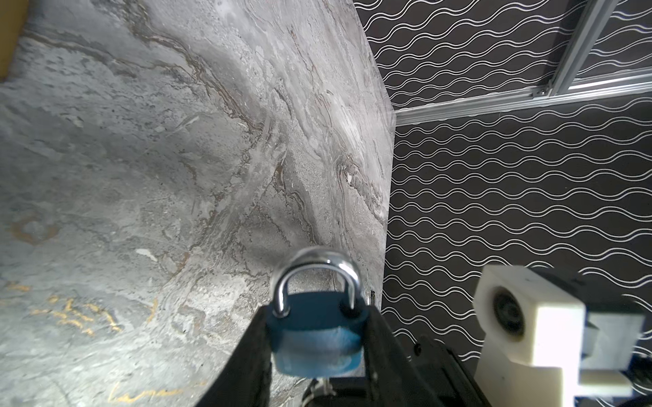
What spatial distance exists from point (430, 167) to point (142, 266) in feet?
2.368

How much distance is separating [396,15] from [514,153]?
449mm

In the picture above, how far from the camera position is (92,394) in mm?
127

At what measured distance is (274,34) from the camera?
252 millimetres

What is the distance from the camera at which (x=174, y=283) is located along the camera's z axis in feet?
0.538

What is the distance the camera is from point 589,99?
0.555 metres

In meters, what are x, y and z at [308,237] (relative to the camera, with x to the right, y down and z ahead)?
(-0.017, 0.060, 0.311)

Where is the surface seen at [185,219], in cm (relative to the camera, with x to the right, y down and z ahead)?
(-10.1, 2.0, 17.0)

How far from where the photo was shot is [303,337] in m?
0.077

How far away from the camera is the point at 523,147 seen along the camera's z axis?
59.5cm

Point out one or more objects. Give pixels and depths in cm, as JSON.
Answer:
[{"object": "blue padlock", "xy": [318, 348], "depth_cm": 7.8}]

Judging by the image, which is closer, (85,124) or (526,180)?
(85,124)

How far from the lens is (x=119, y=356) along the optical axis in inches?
5.42

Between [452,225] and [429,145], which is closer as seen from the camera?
[452,225]

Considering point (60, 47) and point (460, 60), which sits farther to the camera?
point (460, 60)

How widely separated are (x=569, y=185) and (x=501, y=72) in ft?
0.977

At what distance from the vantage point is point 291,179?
0.279 m

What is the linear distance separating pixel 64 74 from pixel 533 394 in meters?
0.270
